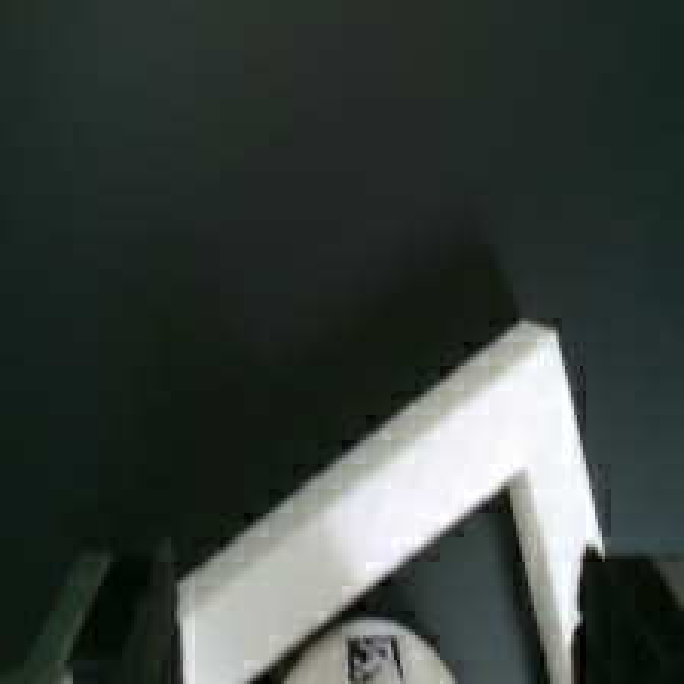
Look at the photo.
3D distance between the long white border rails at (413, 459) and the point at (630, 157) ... 11 cm
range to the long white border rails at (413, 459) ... 17 cm
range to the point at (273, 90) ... 19 cm
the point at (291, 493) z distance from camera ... 20 cm
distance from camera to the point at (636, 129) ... 19 cm
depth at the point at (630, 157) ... 19 cm
